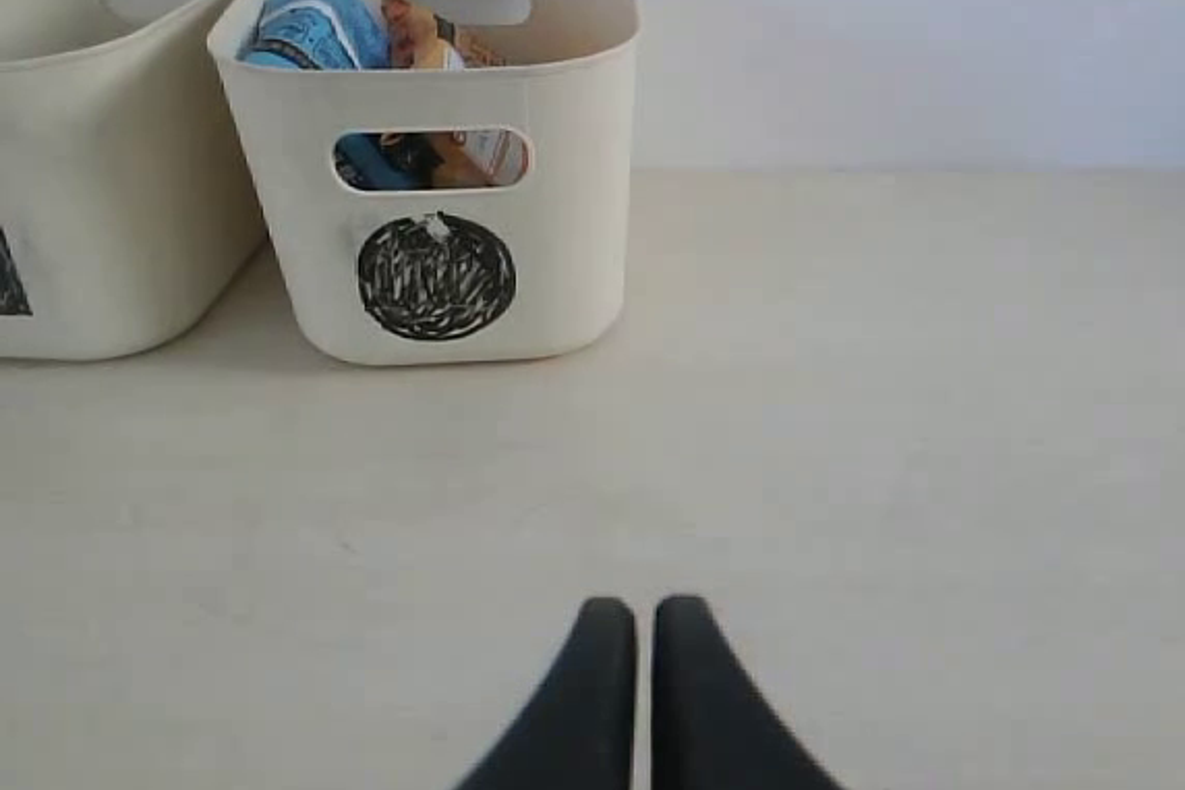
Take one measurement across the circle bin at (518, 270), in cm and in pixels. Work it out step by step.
Real size ≈ 15.7 cm
Opposite edges: (247, 152), (628, 152)
Size in pixels = 628 − 247 = 381 px
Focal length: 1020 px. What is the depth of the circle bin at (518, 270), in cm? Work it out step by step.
Distance from the camera = focal length × real size ÷ size in pixels = 1020 × 15.7 ÷ 381 = 42.0 cm
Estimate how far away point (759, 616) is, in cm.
35.5
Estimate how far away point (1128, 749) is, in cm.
31.3
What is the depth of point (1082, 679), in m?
0.335
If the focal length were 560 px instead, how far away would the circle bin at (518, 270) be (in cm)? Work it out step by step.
Distance from the camera = focal length × real size ÷ size in pixels = 560 × 15.7 ÷ 381 = 23.1 cm
